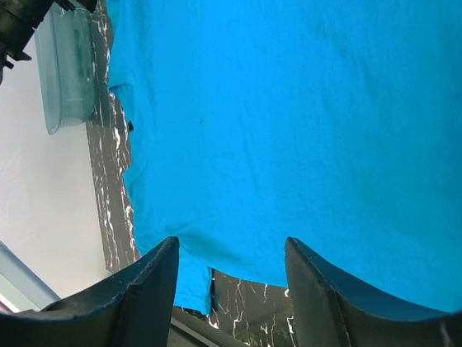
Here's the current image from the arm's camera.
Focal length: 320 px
Tell me how much farther the gripper must advance to line up with the teal-blue t-shirt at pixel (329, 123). In mm, please. Number only.
104

Relative to my gripper, is the teal-blue t-shirt on the left or the right?
right

